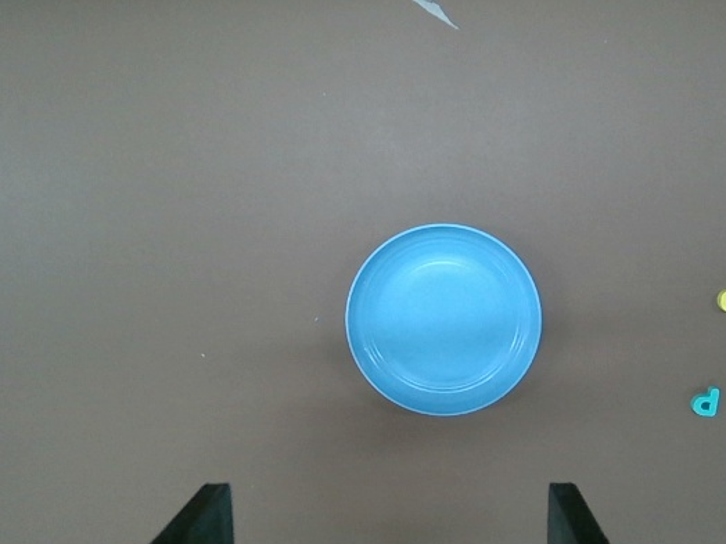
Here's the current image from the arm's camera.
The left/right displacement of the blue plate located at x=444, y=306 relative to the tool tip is 3 cm to the right.
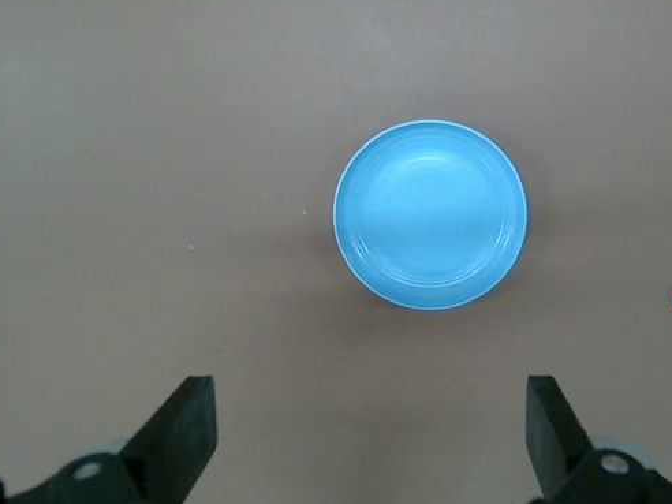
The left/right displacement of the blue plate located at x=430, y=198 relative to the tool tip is 4 cm to the right.
